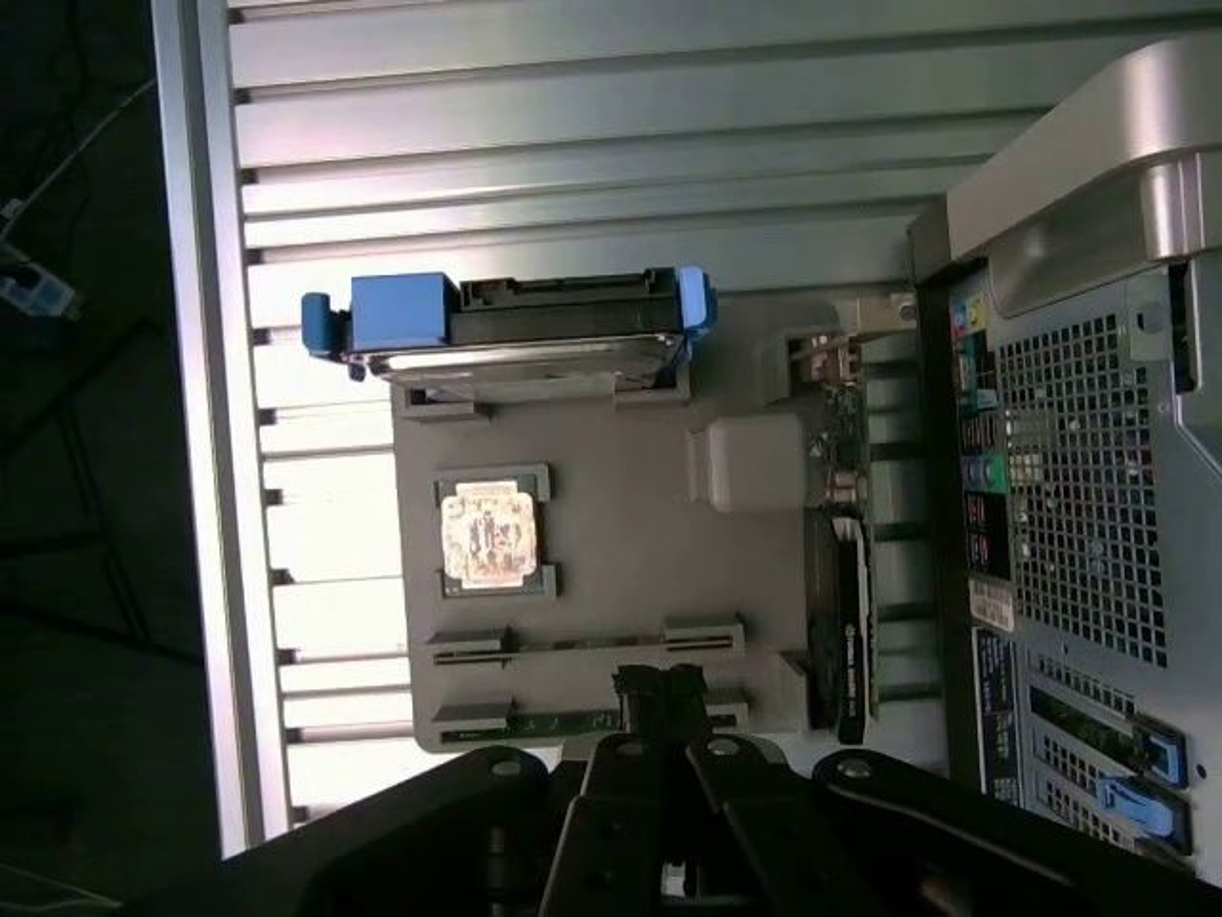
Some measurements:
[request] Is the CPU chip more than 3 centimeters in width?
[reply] Yes.
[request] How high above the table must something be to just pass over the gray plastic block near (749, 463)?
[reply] 14.4 centimeters.
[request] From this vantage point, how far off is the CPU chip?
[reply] 34.7 centimeters.
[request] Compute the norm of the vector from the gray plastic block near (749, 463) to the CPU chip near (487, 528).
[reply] 16.0 centimeters.
